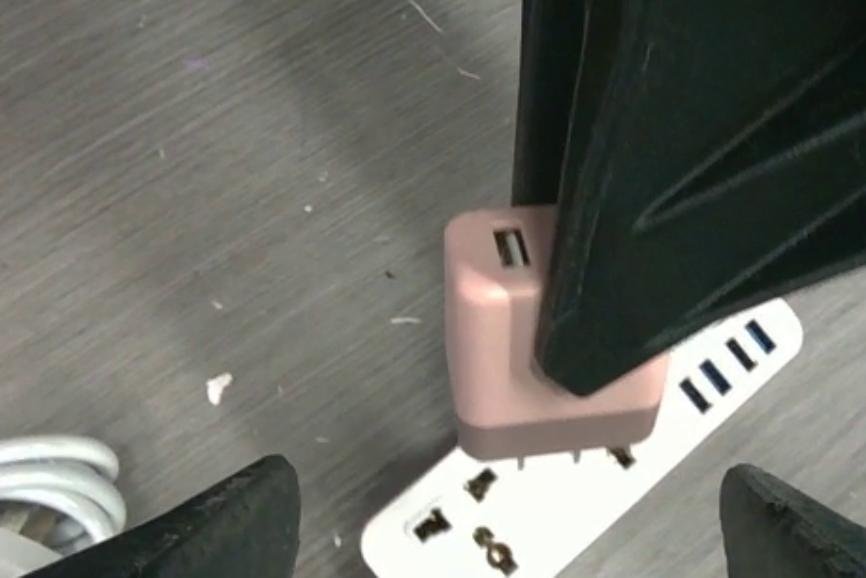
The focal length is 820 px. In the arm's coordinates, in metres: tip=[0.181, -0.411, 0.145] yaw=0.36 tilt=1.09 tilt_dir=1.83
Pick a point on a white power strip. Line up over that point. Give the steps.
White power strip: at (490, 524)
Spot straight below the gripper: (448, 513)
Offset right in the picture ≈ 0.013 m
Offset up in the picture ≈ -0.003 m
Picture right, in the arm's axes = (cos(yaw), sin(yaw)) = (cos(0.36), sin(0.36)) = (0.936, 0.352)
Picture up, in the arm's axes = (-sin(yaw), cos(yaw)) = (-0.352, 0.936)
Move = offset right * picture right + offset up * picture up = 0.013 * (0.936, 0.352) + (-0.003) * (-0.352, 0.936) = (0.013, 0.002) m
New position = tip + move = (0.181, -0.411) + (0.013, 0.002) = (0.194, -0.409) m
Length of the move = sqrt(0.013^2 + 0.002^2) = 0.013 m
Lined up before moving (within 0.02 m)? 0.013 < 0.02, so yes
